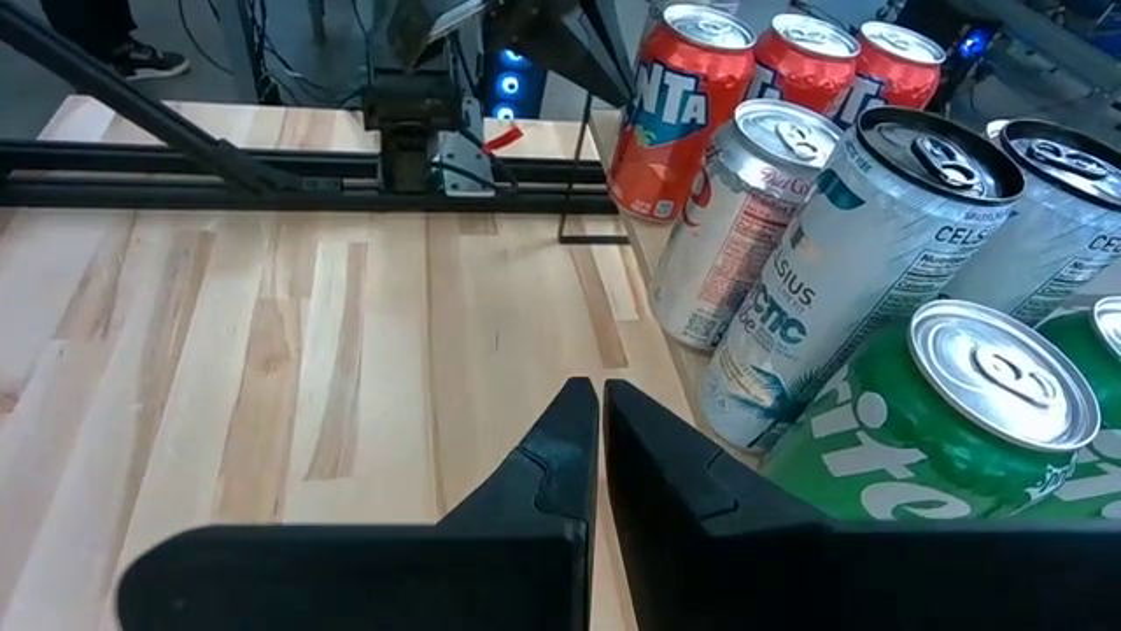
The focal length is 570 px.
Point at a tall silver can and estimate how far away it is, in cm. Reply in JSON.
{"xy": [773, 146], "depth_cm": 23.7}
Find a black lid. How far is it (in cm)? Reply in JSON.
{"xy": [936, 155], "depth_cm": 18.1}
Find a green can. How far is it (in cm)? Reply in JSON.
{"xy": [939, 435], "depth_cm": 15.8}
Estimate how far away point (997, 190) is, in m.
0.176
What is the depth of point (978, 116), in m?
2.931
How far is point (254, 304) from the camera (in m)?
0.468
